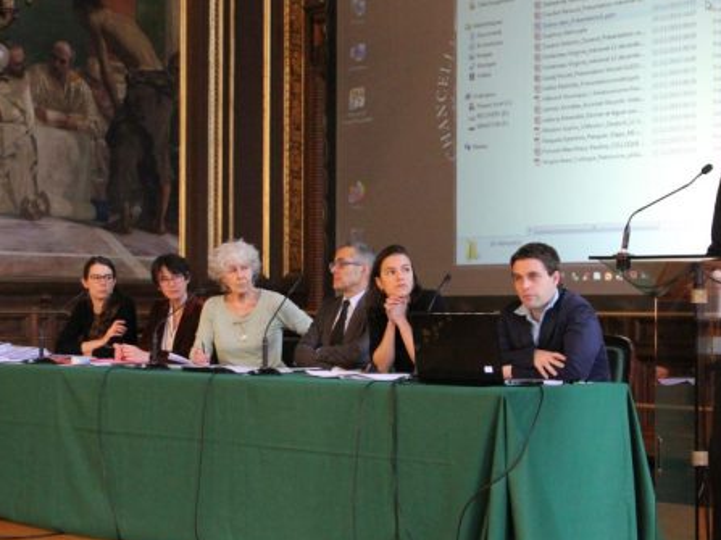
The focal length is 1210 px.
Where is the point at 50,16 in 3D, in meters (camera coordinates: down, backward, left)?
(-1.52, -7.26, 1.86)

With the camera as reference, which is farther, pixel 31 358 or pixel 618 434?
pixel 31 358

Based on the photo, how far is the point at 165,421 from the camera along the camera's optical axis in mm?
3720

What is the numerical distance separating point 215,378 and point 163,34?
15.5 feet

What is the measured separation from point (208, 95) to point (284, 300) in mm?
3723

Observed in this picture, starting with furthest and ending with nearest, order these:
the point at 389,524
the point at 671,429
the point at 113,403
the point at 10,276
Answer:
the point at 10,276
the point at 113,403
the point at 389,524
the point at 671,429

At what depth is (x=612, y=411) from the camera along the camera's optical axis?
330cm

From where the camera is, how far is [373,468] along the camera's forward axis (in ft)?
10.4

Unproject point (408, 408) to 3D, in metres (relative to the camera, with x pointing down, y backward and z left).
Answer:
(0.36, -3.11, -0.12)

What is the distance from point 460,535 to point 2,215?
4.77 m

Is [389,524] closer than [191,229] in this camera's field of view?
Yes

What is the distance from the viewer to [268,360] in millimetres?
4666

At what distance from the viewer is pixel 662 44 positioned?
18.3ft

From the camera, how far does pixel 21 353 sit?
461 centimetres

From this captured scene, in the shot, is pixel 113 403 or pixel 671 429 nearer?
pixel 671 429

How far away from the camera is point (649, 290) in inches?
114

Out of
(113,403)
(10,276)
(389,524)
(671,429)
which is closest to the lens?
(671,429)

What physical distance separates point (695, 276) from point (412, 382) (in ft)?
2.87

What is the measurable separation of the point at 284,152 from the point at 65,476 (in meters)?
4.51

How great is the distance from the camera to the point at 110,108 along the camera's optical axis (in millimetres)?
7583

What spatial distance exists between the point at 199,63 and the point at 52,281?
1853mm

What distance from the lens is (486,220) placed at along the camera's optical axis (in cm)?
646

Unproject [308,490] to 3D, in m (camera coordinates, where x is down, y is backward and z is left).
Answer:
(0.61, -3.31, 0.14)
